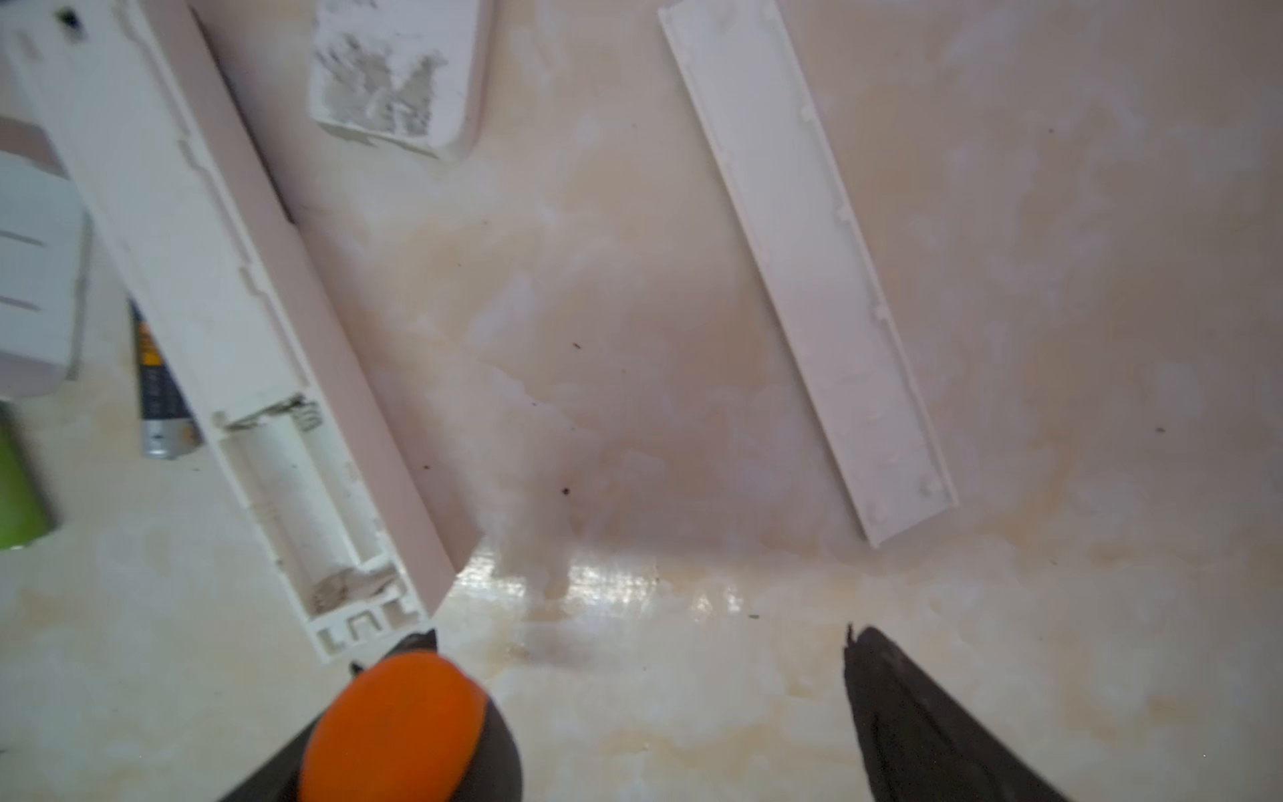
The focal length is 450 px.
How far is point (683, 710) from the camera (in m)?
0.142
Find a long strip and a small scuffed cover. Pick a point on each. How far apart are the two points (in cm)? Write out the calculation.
Long strip: at (805, 264), depth ≈ 12.4 cm
Small scuffed cover: at (395, 69), depth ≈ 10.7 cm
Offset in the image plane ≈ 11.1 cm
Depth offset = 12.4 - 10.7 = 1.7 cm
Distance = sqrt(offset in the image plane^2 + depth offset^2) = sqrt(11.1^2 + 1.7^2) = 11.2 cm
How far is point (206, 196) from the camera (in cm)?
9.6
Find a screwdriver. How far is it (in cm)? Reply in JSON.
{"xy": [395, 721], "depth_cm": 6.1}
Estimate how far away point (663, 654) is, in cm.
13.9
